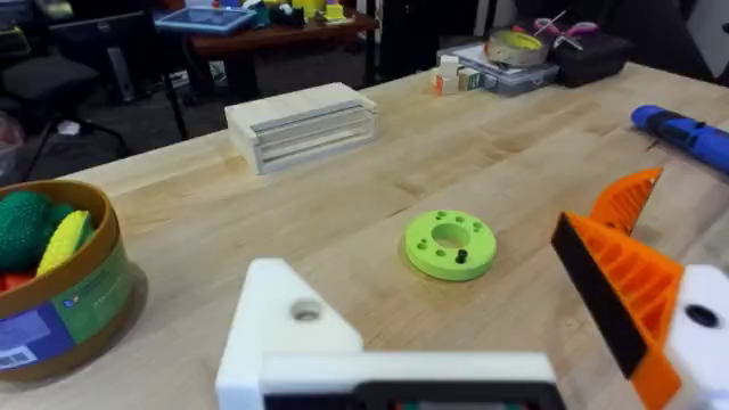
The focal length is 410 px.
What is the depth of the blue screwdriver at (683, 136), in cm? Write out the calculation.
Physical size ≈ 4.3 cm
Endpoints: (677, 148), (692, 119)
Size in pixels = sqrt((692 - 677)^2 + (148 - 119)^2) = 33 px
Depth = focal length * physical size / size in pixels = 410 * 4.3 / 33 = 53.4 cm
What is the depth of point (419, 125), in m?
0.642
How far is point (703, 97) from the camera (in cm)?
72.9
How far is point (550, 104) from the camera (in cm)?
70.7
